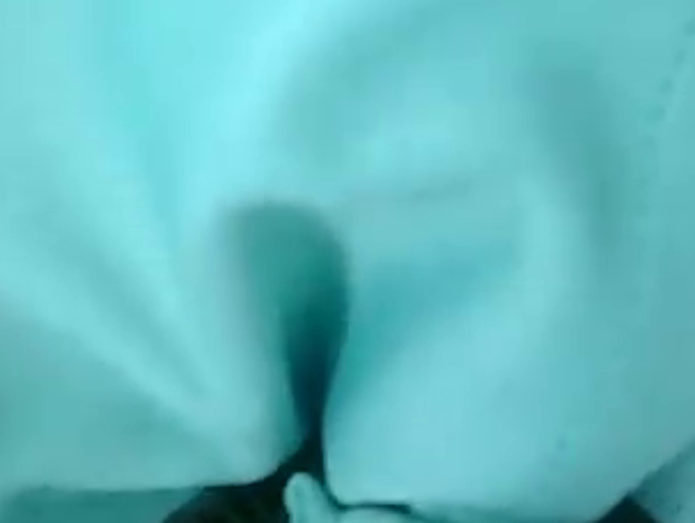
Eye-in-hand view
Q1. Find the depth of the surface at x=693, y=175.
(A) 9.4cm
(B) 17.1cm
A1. (A) 9.4cm

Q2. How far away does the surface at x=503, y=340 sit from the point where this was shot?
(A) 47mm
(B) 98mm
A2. (B) 98mm

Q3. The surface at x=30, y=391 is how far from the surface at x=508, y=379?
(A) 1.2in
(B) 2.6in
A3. (B) 2.6in

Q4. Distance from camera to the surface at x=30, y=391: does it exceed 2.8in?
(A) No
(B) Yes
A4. (B) Yes

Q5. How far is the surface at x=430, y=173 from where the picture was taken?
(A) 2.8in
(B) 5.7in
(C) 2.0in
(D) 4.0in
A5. (D) 4.0in

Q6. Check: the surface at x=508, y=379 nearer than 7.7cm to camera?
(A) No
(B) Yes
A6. (A) No

